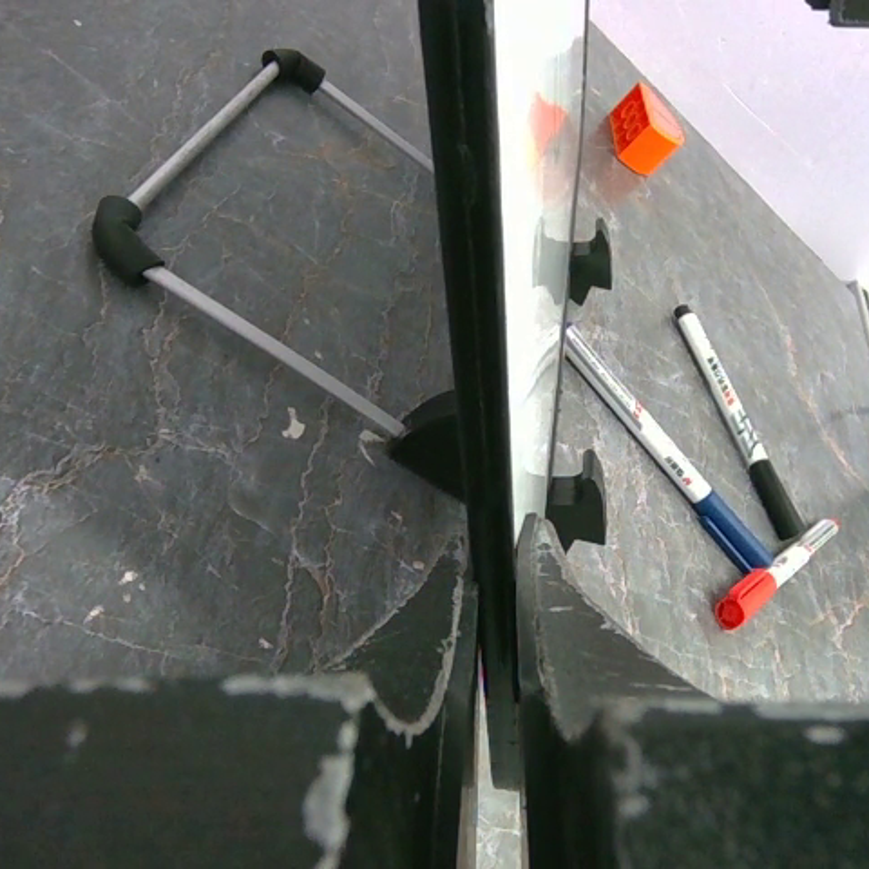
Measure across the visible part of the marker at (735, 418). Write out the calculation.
True size ~ 13.9 cm
Endpoints: (679, 305), (794, 536)
Apparent size = sqrt((794 - 679)**2 + (536 - 305)**2) = 258 px
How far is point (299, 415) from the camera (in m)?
0.22
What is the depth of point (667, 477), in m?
0.34
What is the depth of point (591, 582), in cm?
26.6
